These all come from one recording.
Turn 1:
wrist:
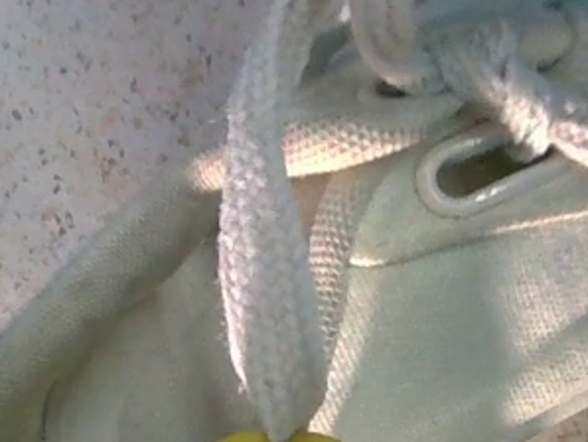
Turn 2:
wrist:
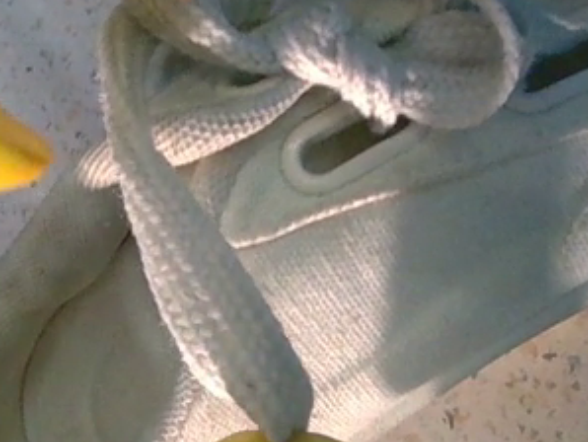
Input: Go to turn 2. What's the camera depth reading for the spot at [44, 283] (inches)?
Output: 5.4
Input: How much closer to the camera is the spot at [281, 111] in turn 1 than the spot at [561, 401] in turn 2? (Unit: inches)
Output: 2.9
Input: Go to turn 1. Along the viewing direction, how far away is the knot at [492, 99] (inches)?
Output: 4.1
